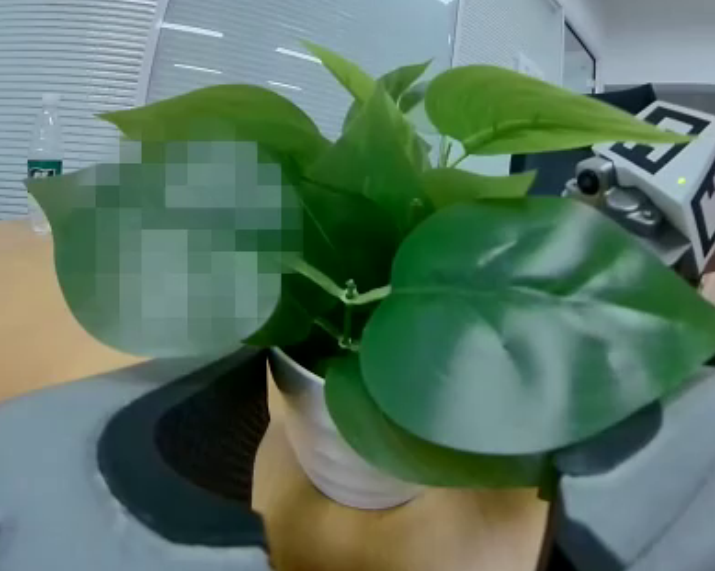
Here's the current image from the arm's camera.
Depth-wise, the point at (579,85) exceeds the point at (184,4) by 107.3 cm.
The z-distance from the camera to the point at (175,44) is 52.2 cm.
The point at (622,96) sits 40.4 cm from the camera.
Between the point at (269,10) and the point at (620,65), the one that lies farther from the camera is the point at (620,65).
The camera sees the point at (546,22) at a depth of 104.4 cm.
